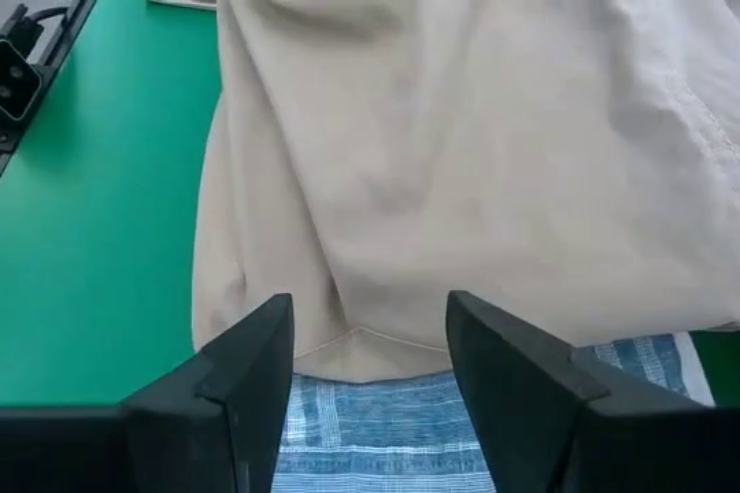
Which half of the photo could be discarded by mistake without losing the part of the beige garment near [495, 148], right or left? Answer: left
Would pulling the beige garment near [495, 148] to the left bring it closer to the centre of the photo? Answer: yes
